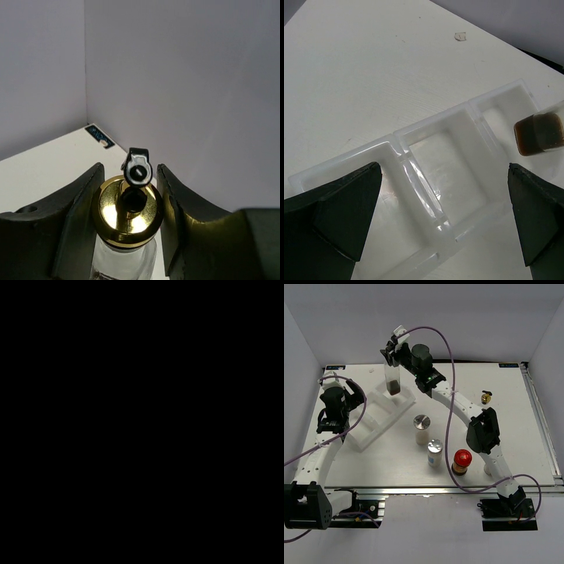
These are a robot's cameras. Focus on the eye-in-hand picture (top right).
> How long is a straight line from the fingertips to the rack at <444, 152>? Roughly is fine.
The gap is 23 centimeters.
